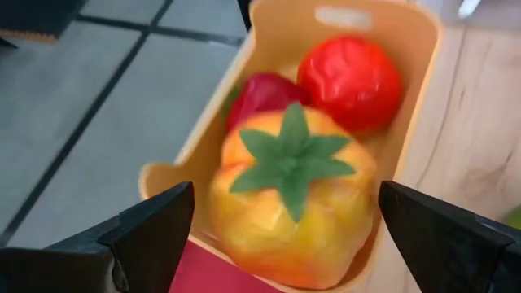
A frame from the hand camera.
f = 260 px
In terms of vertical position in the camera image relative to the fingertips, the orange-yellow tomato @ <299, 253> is further down.
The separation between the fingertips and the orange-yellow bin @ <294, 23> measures 0.184 metres.
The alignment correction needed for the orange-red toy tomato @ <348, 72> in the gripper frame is 0.050 metres right and 0.043 metres up.
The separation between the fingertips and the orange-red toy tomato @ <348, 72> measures 0.118 metres.
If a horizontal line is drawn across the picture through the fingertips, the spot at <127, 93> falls above it.
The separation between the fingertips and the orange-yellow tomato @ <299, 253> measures 0.023 metres.
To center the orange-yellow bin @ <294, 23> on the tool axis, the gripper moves 0.017 metres right and 0.081 metres up.
